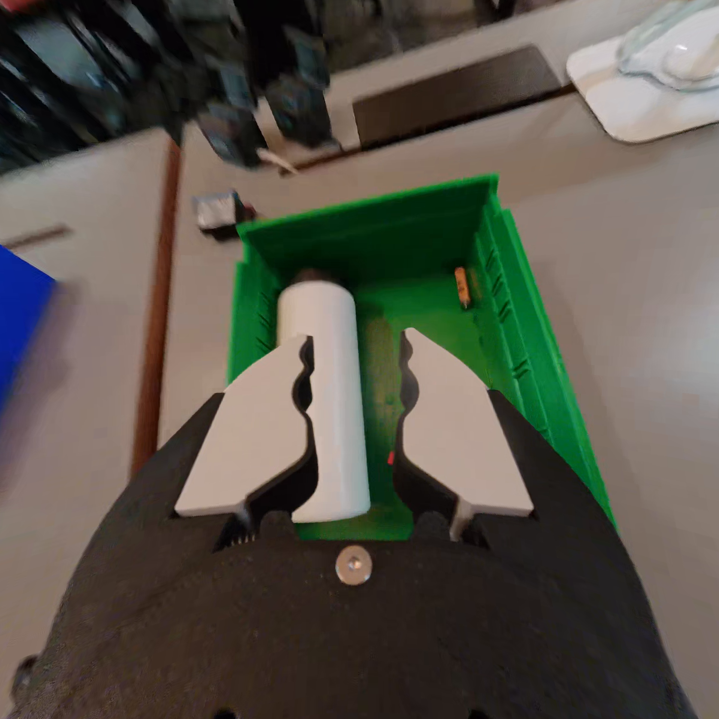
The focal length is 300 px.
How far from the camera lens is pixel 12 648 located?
0.269 metres

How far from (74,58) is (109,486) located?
10.944ft

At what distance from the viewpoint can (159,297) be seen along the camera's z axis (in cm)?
38.4

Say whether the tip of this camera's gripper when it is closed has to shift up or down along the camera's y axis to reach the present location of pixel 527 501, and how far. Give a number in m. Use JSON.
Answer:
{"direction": "down", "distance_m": 0.039}

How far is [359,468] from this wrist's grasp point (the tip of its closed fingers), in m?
0.112

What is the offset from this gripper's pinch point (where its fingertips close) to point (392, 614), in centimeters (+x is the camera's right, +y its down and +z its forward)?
(0.6, 4.7, -10.0)

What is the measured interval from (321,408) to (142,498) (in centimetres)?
15.6

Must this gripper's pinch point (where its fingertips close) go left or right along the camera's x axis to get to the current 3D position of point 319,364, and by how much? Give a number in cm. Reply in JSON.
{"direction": "left", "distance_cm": 2.9}

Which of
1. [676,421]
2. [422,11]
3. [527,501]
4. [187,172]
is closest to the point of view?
[527,501]

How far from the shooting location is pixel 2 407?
0.363 metres

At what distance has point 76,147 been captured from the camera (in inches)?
68.30

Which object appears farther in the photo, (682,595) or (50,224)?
(50,224)

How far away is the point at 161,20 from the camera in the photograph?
1.479m

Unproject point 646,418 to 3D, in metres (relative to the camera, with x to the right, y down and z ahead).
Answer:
(0.233, 0.048, 0.246)

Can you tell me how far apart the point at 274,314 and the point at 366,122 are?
1.071 ft

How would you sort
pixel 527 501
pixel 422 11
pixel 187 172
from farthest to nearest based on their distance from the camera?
pixel 422 11
pixel 187 172
pixel 527 501

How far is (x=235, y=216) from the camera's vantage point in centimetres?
36.3

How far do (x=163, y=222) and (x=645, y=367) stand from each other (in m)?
0.583

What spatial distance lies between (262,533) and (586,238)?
38.3 cm

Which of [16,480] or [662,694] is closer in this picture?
[662,694]

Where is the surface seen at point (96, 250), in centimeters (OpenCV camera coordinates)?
(-37.3, -15.5, 42.8)

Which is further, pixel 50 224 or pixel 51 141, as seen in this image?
pixel 51 141

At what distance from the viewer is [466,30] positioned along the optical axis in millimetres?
1526

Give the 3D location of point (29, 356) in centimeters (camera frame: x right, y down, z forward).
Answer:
(-42.0, -0.4, 38.3)

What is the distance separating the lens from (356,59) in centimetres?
159.2

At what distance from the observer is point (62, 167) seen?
1.683 ft

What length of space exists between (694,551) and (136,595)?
0.336 m
